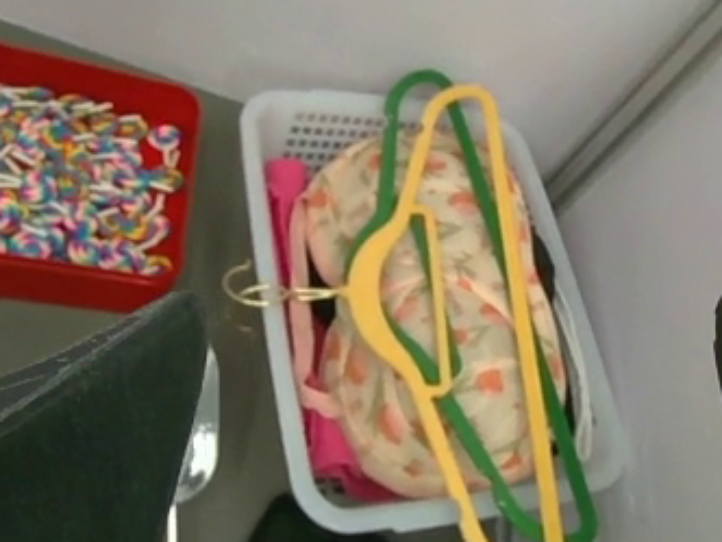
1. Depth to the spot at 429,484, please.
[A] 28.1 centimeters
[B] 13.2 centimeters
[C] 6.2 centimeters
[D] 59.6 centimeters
D
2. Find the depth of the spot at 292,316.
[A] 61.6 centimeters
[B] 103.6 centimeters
A
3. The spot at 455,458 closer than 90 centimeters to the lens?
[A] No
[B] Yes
B
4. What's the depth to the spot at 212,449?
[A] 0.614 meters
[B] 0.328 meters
A
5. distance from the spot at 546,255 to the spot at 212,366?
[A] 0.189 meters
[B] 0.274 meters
B
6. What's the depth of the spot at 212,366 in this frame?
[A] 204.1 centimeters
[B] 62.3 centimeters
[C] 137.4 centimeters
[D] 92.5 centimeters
B
